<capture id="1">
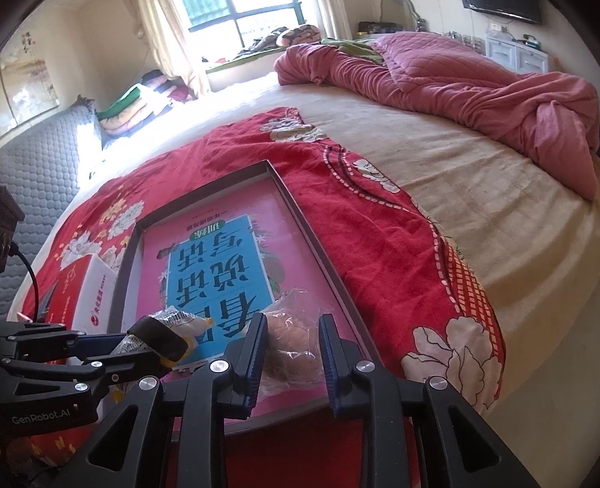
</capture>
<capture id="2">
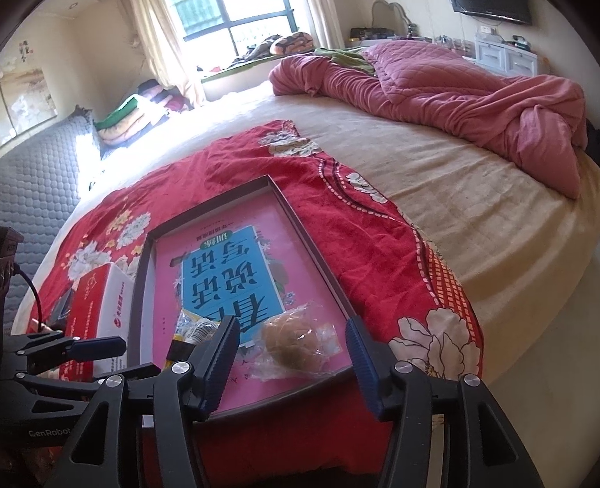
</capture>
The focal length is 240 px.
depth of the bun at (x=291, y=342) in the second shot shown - 6.3 inches.
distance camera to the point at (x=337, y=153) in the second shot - 17.1 inches.
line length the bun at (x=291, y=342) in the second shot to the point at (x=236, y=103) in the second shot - 53.0 inches.
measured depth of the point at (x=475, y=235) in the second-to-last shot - 7.8 inches.
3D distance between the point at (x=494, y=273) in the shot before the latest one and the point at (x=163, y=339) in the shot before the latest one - 10.9 inches.
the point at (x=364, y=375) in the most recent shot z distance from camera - 3.1 inches.
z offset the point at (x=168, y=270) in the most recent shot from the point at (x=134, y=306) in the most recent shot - 2.8 inches.
